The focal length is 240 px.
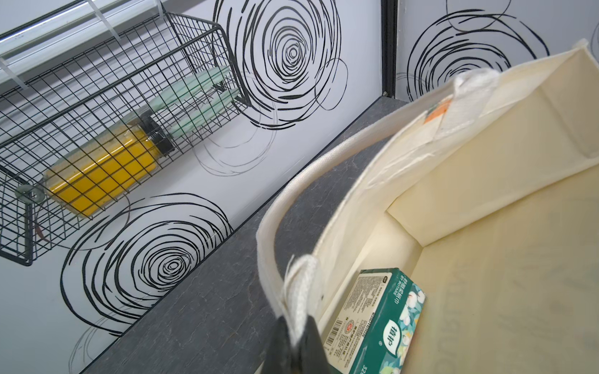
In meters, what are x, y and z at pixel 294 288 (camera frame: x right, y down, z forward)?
(-0.002, 0.036, 0.089)

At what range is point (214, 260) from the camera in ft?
1.73

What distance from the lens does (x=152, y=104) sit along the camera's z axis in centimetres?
25.1

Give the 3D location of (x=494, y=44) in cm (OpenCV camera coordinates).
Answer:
(42.3, -28.9, 52.8)

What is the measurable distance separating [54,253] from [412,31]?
87.7cm

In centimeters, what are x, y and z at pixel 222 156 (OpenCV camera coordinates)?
(-16.5, -5.9, 50.8)

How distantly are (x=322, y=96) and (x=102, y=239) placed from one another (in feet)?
1.79

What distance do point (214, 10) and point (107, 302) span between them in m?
0.54

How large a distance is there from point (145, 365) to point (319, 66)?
67.0cm

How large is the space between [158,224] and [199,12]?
36.5 centimetres

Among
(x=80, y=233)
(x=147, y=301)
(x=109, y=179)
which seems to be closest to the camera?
(x=109, y=179)

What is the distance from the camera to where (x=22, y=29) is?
250 mm

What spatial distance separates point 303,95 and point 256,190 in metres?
0.24

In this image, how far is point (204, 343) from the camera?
1.378 feet

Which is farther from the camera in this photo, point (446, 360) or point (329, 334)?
point (329, 334)

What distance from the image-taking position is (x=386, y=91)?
763 mm

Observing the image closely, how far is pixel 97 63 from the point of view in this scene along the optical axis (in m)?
0.30

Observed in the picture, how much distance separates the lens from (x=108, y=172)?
223 millimetres

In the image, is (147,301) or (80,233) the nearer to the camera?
(80,233)

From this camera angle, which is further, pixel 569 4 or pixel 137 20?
pixel 569 4

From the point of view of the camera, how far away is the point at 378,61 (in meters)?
0.69

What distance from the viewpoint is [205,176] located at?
50.1 centimetres

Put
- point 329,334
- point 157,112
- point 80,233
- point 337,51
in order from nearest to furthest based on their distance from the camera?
point 157,112 < point 329,334 < point 80,233 < point 337,51
